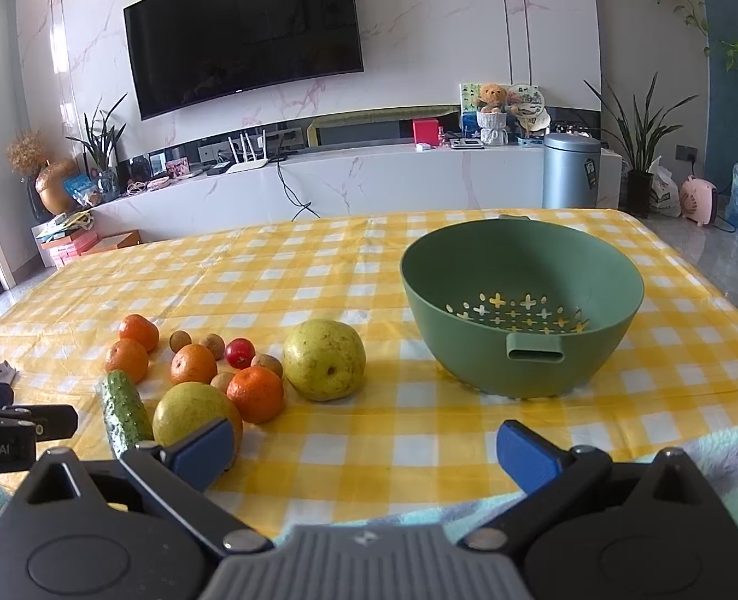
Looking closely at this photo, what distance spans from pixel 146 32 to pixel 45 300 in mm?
1819

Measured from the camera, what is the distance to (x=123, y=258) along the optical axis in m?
0.69

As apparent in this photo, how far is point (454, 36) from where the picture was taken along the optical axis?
5.394ft

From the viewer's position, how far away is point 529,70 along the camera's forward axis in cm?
168.6

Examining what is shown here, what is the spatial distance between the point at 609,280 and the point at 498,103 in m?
1.72

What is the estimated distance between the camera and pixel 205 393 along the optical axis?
25.2cm

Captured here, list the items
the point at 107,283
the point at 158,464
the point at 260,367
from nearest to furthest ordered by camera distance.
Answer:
the point at 158,464, the point at 260,367, the point at 107,283

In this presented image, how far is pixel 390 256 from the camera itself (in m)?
0.54

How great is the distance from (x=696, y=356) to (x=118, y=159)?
271.1cm

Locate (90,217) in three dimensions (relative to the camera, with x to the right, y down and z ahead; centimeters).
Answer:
(-161.4, -50.6, 195.6)

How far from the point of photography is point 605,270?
32.3cm

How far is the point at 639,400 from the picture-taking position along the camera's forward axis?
265 millimetres

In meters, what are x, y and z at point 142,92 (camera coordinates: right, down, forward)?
(-1.206, -1.139, 1.759)

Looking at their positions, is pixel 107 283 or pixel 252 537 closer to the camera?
pixel 252 537

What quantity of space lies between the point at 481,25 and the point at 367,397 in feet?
6.49

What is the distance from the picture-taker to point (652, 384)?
0.28 metres

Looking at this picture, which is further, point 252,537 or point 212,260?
point 212,260
